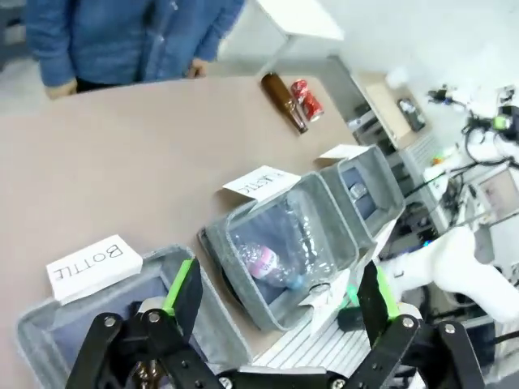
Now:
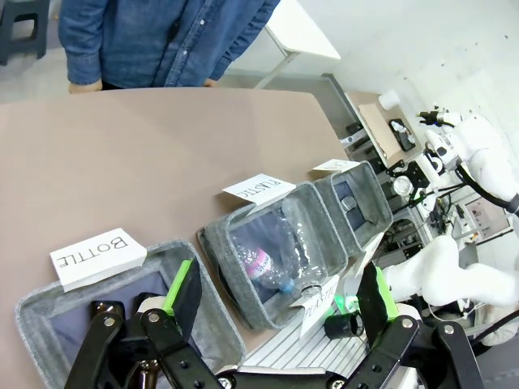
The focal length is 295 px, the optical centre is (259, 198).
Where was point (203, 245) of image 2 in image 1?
[205, 246]
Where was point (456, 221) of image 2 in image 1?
[469, 202]
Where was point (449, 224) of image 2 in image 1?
[462, 205]
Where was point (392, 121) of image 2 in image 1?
[400, 101]
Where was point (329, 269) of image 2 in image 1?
[339, 263]
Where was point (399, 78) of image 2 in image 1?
[405, 55]
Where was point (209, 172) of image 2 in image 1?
[209, 167]
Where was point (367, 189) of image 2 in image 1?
[377, 174]
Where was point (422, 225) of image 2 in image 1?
[435, 208]
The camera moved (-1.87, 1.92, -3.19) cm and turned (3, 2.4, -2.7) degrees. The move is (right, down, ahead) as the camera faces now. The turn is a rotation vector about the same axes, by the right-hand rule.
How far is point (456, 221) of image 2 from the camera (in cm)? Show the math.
Match in image 1: (469, 202)
Lens distortion: too large to triangulate
Estimated depth ≈ 218.5 cm
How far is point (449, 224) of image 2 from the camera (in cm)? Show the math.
Match in image 1: (462, 205)
Lens distortion: too large to triangulate
Estimated depth ≈ 204.8 cm
